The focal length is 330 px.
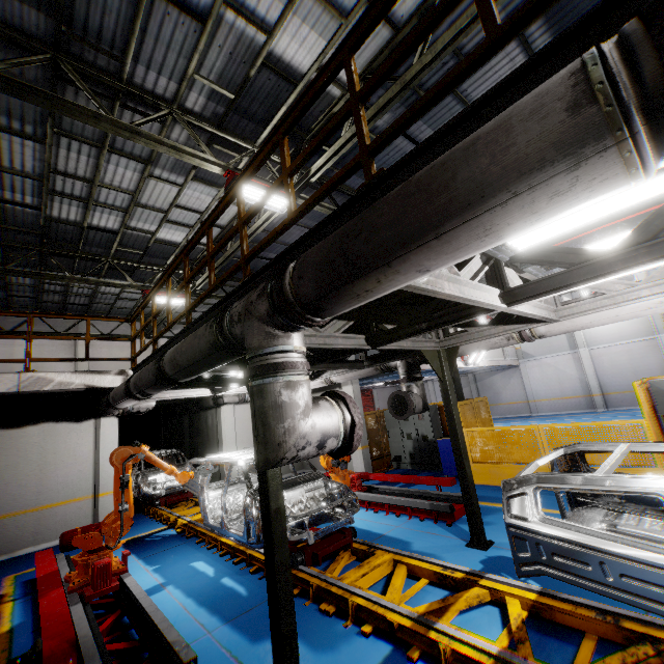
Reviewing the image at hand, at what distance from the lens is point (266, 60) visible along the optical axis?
6.34 metres

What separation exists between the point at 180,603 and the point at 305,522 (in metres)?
2.25

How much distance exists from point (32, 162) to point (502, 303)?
34.7 feet

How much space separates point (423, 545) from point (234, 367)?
182 inches

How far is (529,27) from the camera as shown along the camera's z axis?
642 cm

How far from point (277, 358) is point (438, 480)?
6891 mm

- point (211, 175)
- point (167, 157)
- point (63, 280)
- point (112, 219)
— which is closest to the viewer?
point (167, 157)

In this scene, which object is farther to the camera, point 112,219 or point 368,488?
point 112,219

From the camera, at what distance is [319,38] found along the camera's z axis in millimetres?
6102

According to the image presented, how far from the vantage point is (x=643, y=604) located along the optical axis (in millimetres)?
2100

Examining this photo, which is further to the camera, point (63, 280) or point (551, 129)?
point (63, 280)

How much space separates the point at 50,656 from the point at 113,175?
9.43 metres

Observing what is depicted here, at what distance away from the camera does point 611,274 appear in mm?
2969

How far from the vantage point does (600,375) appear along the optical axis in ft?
71.1

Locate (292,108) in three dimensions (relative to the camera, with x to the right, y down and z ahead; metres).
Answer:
(-0.39, -2.20, 3.27)

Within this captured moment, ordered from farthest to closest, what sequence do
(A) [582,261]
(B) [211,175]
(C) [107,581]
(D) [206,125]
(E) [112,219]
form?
(E) [112,219], (B) [211,175], (D) [206,125], (C) [107,581], (A) [582,261]

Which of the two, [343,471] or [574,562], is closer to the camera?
[574,562]

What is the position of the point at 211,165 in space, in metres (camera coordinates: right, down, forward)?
(-2.61, -3.59, 7.16)

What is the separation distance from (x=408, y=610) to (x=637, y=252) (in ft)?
14.2

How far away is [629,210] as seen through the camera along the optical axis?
2.75 metres

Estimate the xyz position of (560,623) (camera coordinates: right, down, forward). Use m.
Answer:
(2.49, 3.17, 3.62)

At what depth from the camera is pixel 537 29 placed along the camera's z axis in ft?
21.3

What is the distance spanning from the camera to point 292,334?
2.63 metres
